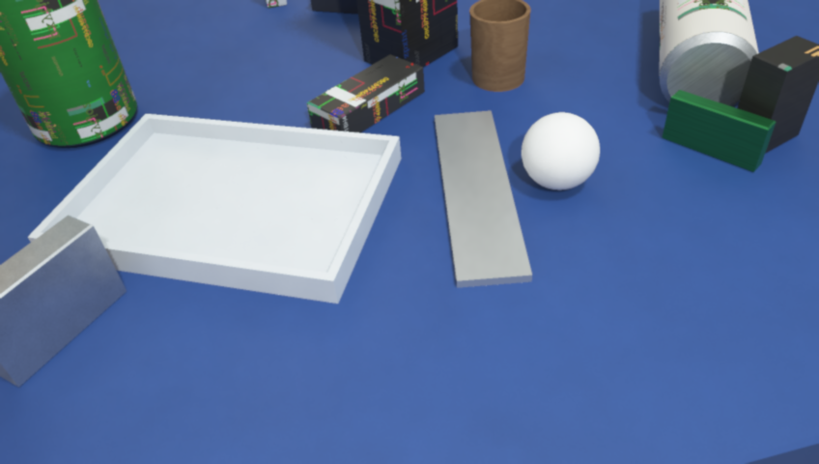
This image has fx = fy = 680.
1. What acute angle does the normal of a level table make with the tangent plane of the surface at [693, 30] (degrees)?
62
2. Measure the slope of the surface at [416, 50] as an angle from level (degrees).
90
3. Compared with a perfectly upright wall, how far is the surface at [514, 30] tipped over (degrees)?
2
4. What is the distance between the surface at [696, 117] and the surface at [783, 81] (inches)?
1.7
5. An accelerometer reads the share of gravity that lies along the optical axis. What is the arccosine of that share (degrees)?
48
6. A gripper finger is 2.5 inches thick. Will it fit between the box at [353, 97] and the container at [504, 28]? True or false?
false
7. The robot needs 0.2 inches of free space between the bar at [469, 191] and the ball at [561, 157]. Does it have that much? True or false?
true
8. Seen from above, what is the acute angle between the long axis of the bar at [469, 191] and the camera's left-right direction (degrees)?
87
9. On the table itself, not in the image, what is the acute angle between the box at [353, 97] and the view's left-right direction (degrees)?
48
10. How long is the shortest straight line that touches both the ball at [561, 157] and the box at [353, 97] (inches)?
3.9
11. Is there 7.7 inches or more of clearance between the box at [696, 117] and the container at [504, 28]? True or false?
false
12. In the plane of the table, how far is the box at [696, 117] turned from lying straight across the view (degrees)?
43
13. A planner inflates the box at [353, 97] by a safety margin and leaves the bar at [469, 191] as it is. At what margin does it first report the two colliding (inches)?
1.1
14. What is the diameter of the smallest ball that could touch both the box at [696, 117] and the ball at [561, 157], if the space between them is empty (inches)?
2.1
